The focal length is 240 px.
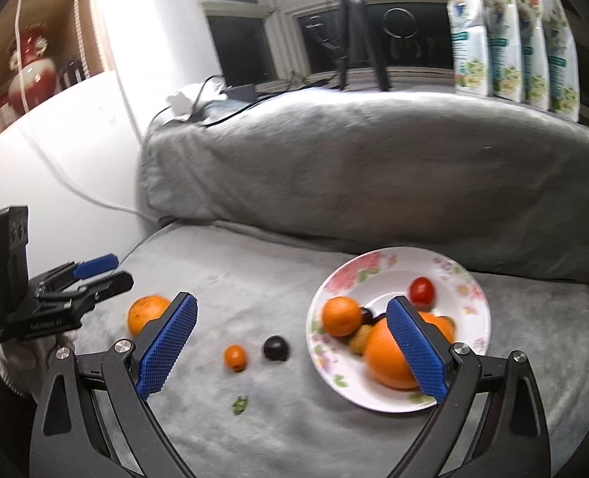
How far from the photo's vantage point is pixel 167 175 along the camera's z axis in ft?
1.401

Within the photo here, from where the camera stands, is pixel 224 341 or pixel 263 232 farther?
pixel 263 232

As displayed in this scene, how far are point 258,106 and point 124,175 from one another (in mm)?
350

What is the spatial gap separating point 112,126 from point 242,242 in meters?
0.379

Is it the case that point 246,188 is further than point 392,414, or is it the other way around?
point 246,188

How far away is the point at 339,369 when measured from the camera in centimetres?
18.3

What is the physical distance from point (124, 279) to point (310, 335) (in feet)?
0.566

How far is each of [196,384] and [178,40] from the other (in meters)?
0.711

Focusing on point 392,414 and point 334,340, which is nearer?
point 392,414

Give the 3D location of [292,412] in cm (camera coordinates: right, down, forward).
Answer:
(-0.1, 15.6, 17.6)

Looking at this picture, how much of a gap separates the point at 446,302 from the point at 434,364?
0.601 ft

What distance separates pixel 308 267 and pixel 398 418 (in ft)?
0.698

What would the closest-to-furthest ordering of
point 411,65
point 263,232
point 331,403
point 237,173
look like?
point 331,403, point 237,173, point 263,232, point 411,65

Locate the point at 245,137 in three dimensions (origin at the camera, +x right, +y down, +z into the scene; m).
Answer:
(-0.058, -0.122, 0.269)

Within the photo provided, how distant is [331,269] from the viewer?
303 mm

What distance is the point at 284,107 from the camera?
0.796 feet

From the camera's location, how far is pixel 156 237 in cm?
46.6

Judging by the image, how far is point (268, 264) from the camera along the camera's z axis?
33.5cm

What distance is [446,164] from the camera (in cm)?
18.5

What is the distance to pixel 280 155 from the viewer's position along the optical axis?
26.1 cm

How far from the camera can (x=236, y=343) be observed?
24.7 cm

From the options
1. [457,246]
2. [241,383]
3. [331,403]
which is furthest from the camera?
[457,246]

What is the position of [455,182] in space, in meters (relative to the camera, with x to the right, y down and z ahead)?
(0.155, -0.053, 0.190)
